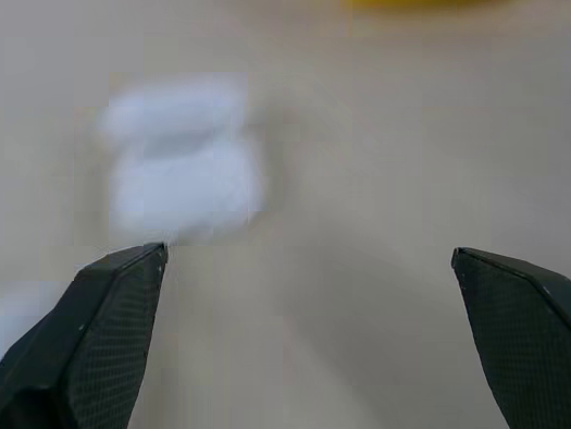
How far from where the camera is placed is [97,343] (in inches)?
2.49

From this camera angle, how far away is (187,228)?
155mm

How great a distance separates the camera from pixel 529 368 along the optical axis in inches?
2.78

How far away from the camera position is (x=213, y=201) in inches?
6.35

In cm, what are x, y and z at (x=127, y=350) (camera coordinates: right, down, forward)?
(-2.8, 2.4, 7.5)

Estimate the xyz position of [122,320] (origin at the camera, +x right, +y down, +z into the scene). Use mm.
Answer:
(-28, 18, 72)

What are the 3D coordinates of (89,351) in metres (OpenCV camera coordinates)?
(-0.028, 0.020, 0.061)

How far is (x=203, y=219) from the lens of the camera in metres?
0.157

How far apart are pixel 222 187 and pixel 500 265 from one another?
0.107 metres

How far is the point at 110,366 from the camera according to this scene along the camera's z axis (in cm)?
6.7

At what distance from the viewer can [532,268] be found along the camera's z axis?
78 mm

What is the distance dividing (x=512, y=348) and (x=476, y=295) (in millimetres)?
17

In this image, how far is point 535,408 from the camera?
0.069 m

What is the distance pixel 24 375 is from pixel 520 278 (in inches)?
3.11

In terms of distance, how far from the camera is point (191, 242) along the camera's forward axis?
160 mm
